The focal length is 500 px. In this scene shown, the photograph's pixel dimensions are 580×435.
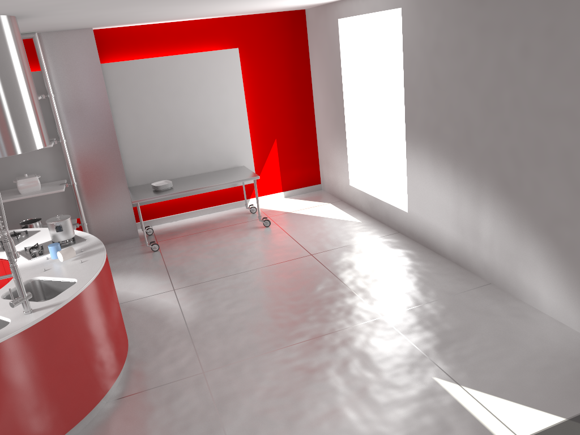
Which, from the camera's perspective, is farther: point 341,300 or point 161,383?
point 341,300

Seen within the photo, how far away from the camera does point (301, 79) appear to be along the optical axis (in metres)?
7.18

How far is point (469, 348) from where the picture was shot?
3.62 metres

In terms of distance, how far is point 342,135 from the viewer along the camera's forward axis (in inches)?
262

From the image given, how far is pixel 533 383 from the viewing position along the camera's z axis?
3209mm

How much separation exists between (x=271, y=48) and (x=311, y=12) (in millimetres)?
717

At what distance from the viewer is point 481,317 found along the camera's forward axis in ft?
13.0

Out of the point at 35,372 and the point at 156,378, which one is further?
the point at 156,378

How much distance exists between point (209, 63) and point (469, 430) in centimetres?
516

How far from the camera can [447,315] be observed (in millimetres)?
4053

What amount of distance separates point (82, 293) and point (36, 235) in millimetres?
1433

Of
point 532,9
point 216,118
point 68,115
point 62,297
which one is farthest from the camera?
point 216,118

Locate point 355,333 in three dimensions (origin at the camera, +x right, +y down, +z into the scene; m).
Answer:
(0.52, 0.92, 3.95)

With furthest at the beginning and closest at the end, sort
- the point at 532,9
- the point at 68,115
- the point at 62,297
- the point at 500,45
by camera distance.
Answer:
the point at 68,115 → the point at 500,45 → the point at 532,9 → the point at 62,297

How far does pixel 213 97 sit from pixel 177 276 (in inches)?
98.1

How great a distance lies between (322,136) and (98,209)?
324cm

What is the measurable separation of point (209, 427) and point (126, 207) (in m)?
3.94

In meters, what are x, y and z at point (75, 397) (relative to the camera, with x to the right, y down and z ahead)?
(-1.34, 1.13, 3.15)

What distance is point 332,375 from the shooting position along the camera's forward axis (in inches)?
138

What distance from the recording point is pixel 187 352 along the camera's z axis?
13.0 ft

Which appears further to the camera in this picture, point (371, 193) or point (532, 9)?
point (371, 193)

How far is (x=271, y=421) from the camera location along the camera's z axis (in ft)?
10.3

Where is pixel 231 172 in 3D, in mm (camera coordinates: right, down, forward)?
(-759, -589, 6567)
